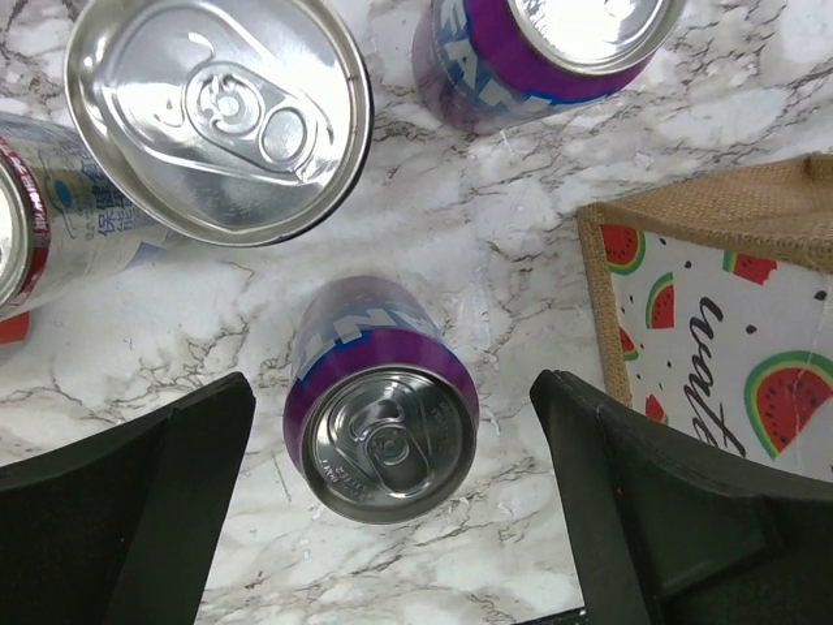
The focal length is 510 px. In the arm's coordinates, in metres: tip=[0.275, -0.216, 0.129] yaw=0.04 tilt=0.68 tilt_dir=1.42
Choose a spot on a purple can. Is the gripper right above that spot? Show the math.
Purple can: at (382, 430)
Going straight down, the gripper lands at: (396, 382)
Error right in the picture ≈ -0.005 m
Error up in the picture ≈ -0.014 m
Picture right, in the arm's axes = (cos(yaw), sin(yaw)) = (cos(0.04), sin(0.04)) = (0.999, 0.040)
Picture up, in the arm's axes = (-sin(yaw), cos(yaw)) = (-0.040, 0.999)
Move = error right × picture right + error up × picture up = -0.005 × (0.999, 0.040) + (-0.014) × (-0.040, 0.999) = (-0.004, -0.014) m
Goal = tip + move = (0.275, -0.216) + (-0.004, -0.014) = (0.271, -0.230) m
Distance to move = √((-0.004)² + (-0.014)²) = 0.015 m
Lined up (within 0.02 m)? 0.015 < 0.02, so yes
